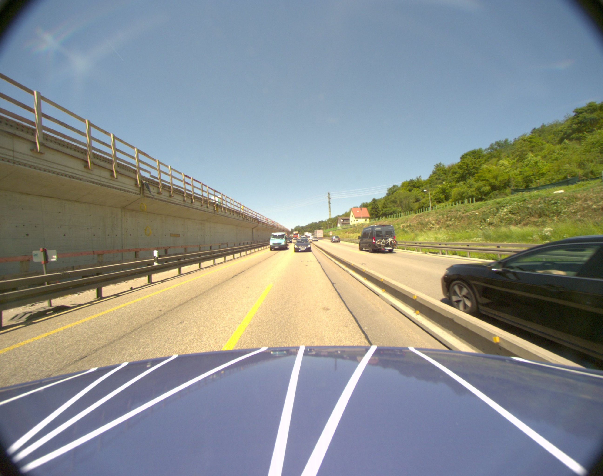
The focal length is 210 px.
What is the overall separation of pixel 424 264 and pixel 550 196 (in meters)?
25.1

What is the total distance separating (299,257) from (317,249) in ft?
31.8

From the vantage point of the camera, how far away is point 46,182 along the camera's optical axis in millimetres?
7311

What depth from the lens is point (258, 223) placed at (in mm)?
39927

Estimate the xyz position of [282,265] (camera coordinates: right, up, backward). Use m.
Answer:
(-1.23, -1.53, -13.05)

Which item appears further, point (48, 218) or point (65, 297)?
point (48, 218)

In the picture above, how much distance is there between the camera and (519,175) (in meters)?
45.9

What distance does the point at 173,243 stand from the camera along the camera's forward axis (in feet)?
51.8

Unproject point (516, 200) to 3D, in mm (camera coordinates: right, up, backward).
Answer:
(27301, 5036, -27045)

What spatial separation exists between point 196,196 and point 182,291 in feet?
39.6

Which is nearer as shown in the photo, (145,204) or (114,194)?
(114,194)

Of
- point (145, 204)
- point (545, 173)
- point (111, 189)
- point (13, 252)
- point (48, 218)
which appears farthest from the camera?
point (545, 173)

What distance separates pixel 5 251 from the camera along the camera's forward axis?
22.6 feet

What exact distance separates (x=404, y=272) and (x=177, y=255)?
13.2m

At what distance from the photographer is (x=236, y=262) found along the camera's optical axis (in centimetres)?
1525

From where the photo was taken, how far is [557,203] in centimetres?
2133

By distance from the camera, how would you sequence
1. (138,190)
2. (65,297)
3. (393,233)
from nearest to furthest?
1. (65,297)
2. (138,190)
3. (393,233)

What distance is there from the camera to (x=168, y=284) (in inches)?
328

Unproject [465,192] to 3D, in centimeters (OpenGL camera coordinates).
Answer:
(3714, 1094, -4824)

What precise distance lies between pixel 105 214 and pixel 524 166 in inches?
2730

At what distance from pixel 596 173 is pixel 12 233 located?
63003 mm

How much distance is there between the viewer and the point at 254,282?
8138 mm
